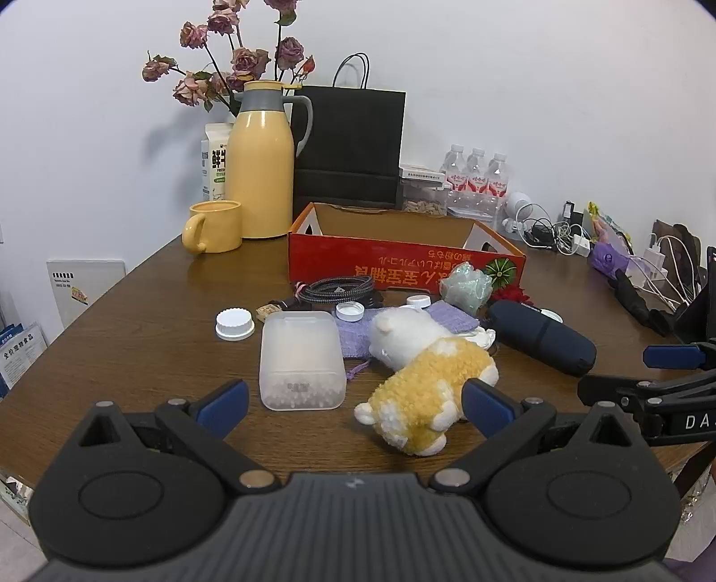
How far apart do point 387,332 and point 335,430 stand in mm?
86

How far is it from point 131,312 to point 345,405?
29.1 centimetres

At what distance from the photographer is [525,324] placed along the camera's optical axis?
1.094 ft

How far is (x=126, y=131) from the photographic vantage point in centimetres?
71.5

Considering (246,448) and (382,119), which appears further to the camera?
(382,119)

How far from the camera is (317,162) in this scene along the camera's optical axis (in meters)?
0.71

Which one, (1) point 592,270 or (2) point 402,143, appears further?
(2) point 402,143

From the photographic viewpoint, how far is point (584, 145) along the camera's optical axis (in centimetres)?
78.2

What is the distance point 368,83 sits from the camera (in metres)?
0.72

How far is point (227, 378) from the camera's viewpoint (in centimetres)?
26.6

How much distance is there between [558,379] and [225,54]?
0.98 m

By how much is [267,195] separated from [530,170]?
734mm

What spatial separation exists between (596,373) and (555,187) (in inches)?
30.09

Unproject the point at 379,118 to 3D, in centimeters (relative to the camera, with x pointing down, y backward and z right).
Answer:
(-40.1, -66.3, 5.2)

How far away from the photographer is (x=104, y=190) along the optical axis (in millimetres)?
783

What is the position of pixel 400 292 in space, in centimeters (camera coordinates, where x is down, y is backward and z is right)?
(-1.0, -44.5, 5.9)

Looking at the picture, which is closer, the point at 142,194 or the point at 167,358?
the point at 167,358

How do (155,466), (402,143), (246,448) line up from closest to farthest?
(155,466) < (246,448) < (402,143)

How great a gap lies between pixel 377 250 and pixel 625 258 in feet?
2.00

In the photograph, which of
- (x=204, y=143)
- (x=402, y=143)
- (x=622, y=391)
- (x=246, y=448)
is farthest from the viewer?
(x=402, y=143)

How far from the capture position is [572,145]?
786mm

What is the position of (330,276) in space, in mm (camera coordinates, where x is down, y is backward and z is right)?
(-31, -435, -33)

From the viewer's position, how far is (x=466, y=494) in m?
0.06
